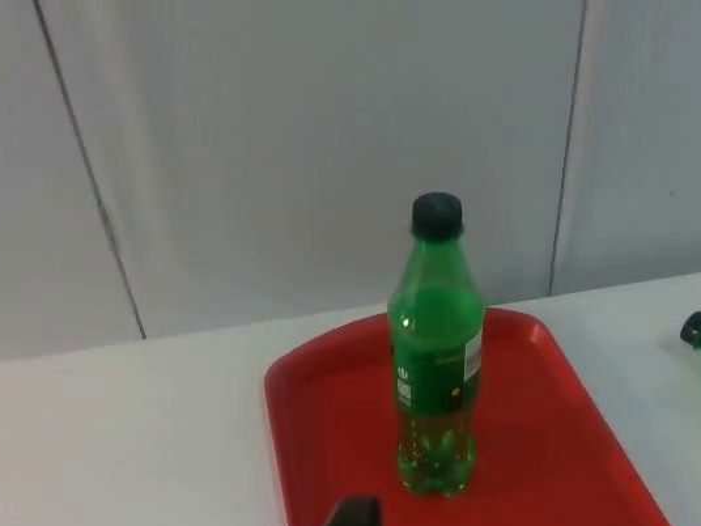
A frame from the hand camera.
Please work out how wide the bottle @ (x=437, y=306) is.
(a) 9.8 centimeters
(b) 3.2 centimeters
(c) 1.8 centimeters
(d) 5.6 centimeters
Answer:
(d)
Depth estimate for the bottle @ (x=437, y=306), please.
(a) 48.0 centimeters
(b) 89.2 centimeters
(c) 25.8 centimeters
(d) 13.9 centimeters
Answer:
(a)
